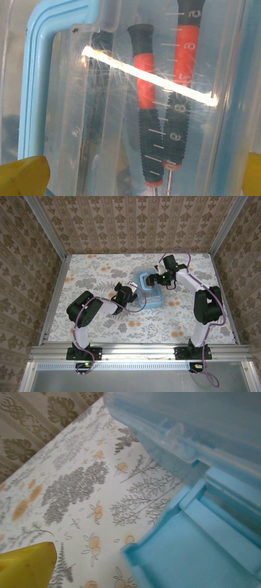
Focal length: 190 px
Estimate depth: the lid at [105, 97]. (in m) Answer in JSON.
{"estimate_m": 0.124}

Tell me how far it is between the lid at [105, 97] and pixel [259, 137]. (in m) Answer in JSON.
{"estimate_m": 0.136}

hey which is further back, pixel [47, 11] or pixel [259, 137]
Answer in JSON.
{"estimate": "pixel [259, 137]"}

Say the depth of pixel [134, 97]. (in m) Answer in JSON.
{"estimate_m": 0.118}

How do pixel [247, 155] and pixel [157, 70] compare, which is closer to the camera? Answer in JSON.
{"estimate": "pixel [247, 155]"}

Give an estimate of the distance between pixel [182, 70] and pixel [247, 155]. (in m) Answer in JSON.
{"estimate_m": 0.054}

